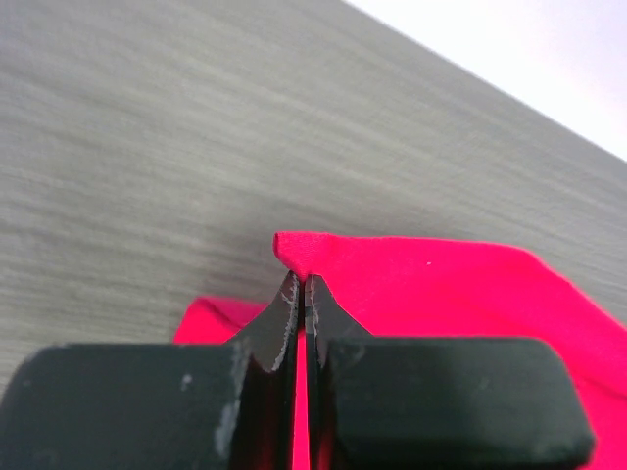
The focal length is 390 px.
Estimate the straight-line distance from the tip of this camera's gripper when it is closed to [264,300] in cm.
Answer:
8.4

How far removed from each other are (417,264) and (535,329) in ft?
0.363

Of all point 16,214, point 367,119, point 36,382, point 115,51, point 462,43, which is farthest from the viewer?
point 462,43

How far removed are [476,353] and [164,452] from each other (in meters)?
0.027

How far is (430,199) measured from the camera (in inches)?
11.81

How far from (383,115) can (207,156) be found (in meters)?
0.144

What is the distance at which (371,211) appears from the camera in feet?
0.898

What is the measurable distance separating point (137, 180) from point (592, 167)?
0.445m

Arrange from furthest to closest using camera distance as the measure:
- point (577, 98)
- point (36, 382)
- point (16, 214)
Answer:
point (577, 98) > point (16, 214) > point (36, 382)

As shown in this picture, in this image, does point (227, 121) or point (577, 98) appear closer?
point (227, 121)

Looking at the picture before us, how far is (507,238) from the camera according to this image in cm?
32.7

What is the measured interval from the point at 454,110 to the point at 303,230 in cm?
19.0

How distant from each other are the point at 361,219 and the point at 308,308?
0.556ft

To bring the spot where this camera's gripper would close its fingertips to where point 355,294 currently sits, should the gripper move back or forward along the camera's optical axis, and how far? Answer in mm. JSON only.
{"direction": "forward", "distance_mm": 68}

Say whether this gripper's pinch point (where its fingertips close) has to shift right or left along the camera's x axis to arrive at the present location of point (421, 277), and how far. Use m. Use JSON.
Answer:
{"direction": "right", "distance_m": 0.069}

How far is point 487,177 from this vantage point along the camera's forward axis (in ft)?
1.096

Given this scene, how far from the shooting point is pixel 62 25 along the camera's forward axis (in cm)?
21.4

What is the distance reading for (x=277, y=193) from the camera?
24.6cm

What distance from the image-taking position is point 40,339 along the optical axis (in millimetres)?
177

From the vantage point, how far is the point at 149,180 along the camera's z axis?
21.4cm

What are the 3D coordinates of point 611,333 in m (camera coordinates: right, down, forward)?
(0.223, 0.072, 0.285)

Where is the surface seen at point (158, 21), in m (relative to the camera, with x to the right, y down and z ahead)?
(-0.098, -0.135, 0.238)

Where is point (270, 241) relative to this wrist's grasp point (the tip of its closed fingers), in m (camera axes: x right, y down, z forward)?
(-0.023, -0.016, 0.087)

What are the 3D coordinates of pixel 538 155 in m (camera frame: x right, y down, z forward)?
(0.219, -0.080, 0.373)

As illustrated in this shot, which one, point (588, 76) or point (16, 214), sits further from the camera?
point (588, 76)

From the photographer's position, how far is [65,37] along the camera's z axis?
0.213 m

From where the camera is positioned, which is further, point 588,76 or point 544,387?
point 588,76
